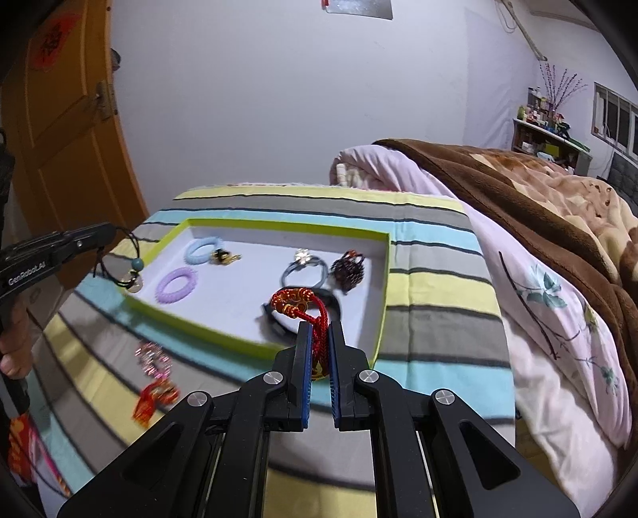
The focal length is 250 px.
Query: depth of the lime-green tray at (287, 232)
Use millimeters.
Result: 286 millimeters
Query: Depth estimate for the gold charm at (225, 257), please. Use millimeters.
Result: 271 millimeters
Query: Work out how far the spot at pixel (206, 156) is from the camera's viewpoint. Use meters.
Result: 1.127 meters
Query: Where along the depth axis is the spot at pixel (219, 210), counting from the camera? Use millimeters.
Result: 398 millimeters
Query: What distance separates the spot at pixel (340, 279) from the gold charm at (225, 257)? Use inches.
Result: 5.4 inches
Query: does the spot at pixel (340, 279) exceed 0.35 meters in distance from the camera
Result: no
